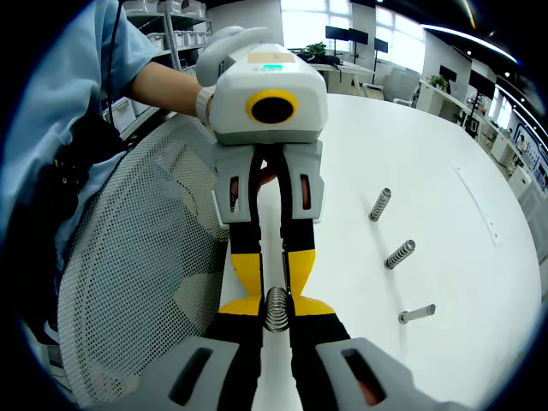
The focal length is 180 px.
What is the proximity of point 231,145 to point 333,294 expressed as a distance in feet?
0.628

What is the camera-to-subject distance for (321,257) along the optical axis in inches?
8.76

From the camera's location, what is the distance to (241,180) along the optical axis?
130 mm

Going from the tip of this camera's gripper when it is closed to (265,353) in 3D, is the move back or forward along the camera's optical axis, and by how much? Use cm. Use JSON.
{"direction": "forward", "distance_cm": 2.9}

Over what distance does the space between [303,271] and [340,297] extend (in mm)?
102

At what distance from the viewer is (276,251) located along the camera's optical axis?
233 mm

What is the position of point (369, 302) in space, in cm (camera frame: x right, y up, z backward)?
(11.2, -11.1, -17.8)

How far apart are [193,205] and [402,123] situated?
0.670 meters

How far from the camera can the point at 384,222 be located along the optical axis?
0.245m

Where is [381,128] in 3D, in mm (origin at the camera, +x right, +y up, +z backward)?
(309, 248, -431)

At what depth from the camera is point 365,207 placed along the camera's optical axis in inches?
10.41

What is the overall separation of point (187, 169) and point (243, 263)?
0.212 metres

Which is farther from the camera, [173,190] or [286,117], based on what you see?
[173,190]

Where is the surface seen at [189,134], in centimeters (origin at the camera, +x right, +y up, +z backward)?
(-14.2, 12.4, -24.9)

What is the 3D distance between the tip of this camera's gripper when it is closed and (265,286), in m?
0.087

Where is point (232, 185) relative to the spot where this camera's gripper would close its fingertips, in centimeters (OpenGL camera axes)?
(-3.8, 8.1, -0.6)

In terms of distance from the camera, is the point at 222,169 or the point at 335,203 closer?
the point at 222,169

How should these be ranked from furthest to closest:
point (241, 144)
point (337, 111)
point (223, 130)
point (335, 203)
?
point (337, 111) > point (335, 203) > point (241, 144) > point (223, 130)

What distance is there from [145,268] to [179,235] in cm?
7.7

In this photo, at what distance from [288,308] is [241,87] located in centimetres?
13.0

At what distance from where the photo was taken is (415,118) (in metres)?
0.508

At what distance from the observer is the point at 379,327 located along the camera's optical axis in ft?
0.515

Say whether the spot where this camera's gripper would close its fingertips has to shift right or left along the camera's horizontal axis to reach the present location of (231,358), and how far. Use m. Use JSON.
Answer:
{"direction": "left", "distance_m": 0.020}

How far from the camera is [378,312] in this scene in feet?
0.552

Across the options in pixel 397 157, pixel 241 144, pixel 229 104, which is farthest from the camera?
pixel 397 157

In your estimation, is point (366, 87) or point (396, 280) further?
point (366, 87)

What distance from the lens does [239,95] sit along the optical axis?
0.077m
